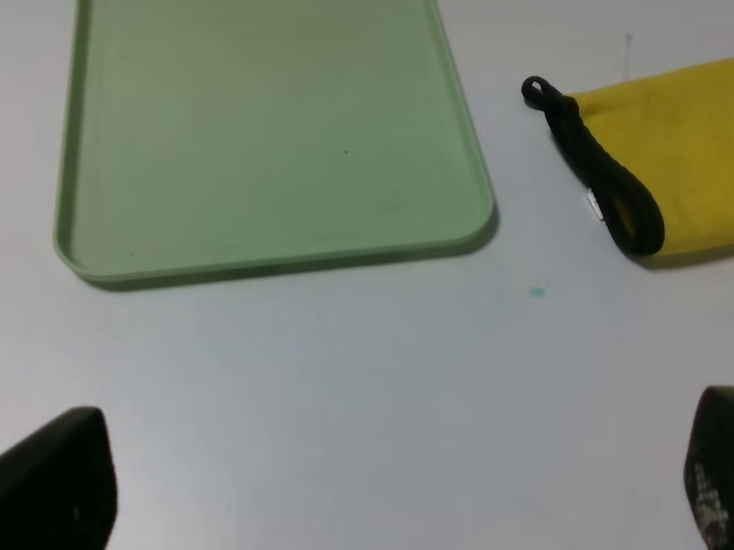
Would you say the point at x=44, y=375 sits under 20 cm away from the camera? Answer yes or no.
No.
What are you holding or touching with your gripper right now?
Nothing
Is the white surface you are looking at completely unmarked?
No, it has a few faint marks, including a small teal spot.
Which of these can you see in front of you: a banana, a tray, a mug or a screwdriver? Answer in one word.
Tray
